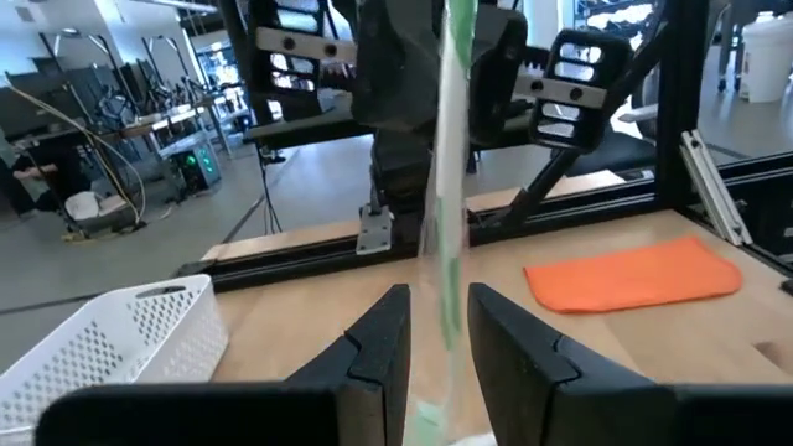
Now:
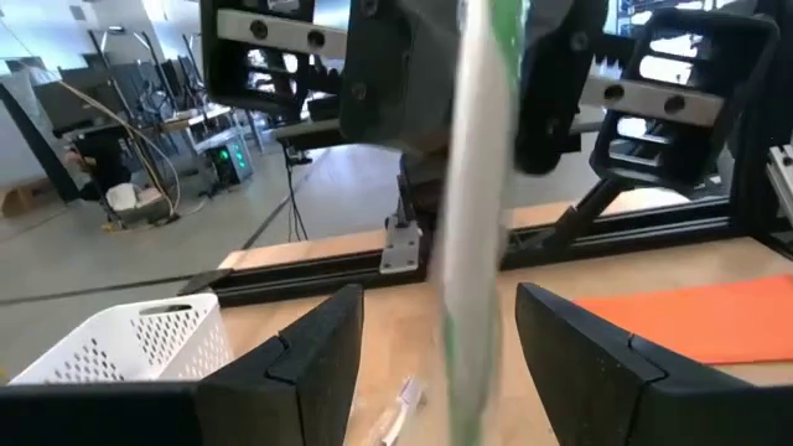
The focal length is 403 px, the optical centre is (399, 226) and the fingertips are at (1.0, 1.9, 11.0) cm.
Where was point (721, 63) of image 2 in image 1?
[604, 66]
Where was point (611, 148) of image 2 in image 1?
[539, 124]
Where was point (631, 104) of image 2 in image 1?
[548, 94]
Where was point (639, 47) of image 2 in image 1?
[553, 56]
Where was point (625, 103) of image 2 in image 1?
[544, 93]
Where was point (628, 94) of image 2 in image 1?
[546, 87]
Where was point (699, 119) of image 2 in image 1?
[592, 103]
